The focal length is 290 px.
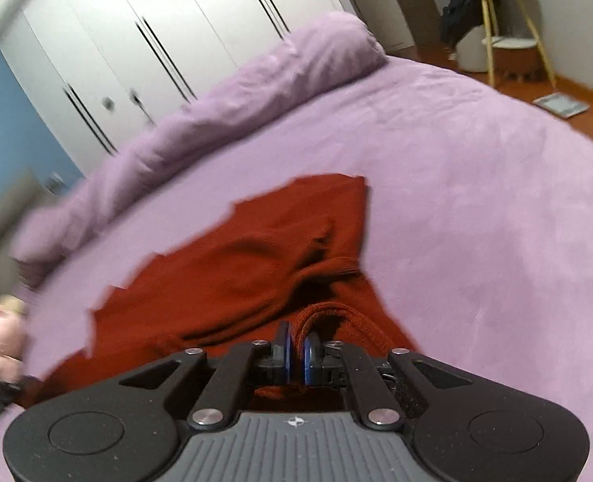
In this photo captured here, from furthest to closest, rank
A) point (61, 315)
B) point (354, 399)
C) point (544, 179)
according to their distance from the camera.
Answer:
point (61, 315)
point (544, 179)
point (354, 399)

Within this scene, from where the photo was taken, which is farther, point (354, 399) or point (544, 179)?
point (544, 179)

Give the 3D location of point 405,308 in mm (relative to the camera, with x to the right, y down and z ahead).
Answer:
(82, 50, 210)

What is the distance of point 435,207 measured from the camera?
0.27m

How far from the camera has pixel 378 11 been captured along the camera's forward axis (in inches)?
102.59

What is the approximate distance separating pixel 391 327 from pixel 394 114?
0.39 metres

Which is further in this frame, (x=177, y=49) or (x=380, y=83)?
(x=177, y=49)

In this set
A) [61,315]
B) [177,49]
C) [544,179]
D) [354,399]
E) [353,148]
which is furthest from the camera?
[177,49]

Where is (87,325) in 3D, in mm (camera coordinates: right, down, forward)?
(-417, 160, 469)

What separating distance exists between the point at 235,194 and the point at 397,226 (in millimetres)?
322

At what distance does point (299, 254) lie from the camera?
27.0 centimetres

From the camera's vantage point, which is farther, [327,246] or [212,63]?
[212,63]

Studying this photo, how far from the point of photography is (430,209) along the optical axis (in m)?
0.27

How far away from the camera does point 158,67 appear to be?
1.70 metres

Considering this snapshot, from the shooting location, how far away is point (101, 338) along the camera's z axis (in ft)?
1.19

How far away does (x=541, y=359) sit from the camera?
12.4 centimetres

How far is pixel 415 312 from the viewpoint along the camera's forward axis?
0.663 ft

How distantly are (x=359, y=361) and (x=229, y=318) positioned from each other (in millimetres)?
213

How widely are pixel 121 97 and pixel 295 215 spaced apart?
2.22 metres

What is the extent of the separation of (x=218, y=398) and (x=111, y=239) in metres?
0.87

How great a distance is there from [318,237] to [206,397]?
218mm

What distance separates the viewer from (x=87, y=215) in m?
0.86

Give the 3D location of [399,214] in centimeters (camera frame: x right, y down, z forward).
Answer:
(10.1, -2.7, 28.4)
